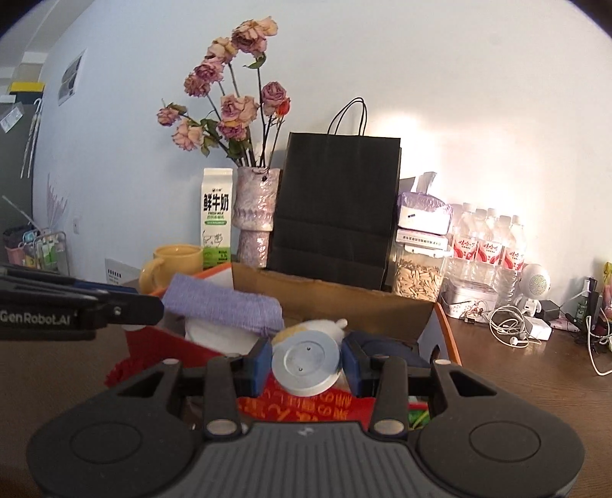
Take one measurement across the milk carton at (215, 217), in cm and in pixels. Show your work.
True size ~ 7.1 cm
Edge pixels: (200, 217), (231, 218)
Apparent size = sqrt((231 - 200)**2 + (218 - 217)**2) = 31 px
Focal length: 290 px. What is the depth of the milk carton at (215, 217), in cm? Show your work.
Distance = focal length * true size / apparent size = 290 * 7.1 / 31 = 66.4 cm
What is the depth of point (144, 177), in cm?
90.6
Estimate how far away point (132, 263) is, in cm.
103.5
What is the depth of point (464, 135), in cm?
52.1
